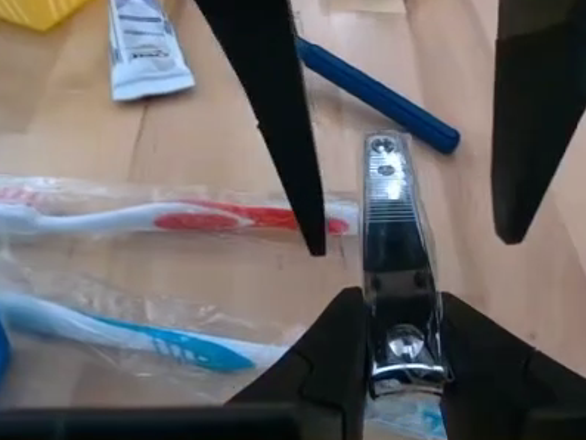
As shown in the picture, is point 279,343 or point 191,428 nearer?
point 191,428

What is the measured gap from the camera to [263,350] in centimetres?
16.0

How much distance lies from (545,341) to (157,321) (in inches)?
5.46

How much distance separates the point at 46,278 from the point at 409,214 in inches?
5.35

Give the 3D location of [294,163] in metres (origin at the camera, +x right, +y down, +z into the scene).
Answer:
(0.001, -0.012, 0.105)

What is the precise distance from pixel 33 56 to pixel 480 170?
0.225 metres

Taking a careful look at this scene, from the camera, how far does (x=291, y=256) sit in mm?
185

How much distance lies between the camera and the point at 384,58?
0.259 meters

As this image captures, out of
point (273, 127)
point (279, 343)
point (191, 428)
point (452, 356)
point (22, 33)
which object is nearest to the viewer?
point (191, 428)

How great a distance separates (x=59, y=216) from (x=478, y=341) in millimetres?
172

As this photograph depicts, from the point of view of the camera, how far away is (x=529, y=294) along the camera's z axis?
17.4cm

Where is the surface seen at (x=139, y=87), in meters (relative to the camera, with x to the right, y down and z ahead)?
(-0.070, -0.061, 0.233)

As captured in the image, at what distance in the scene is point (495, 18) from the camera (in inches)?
11.21

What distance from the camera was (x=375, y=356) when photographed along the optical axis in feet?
0.285

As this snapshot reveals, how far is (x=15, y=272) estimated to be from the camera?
183mm

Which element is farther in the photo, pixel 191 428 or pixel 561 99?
pixel 561 99

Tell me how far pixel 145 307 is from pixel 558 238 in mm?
165

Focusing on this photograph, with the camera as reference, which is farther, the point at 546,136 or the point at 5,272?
the point at 5,272

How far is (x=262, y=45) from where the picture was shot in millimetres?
95

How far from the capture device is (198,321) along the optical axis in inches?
6.71

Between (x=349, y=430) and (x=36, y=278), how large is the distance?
15.2 centimetres

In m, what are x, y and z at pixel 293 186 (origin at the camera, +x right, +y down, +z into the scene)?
(0.000, -0.007, 0.107)

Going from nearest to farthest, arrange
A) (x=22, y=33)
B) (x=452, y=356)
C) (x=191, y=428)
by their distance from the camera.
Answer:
(x=191, y=428) < (x=452, y=356) < (x=22, y=33)
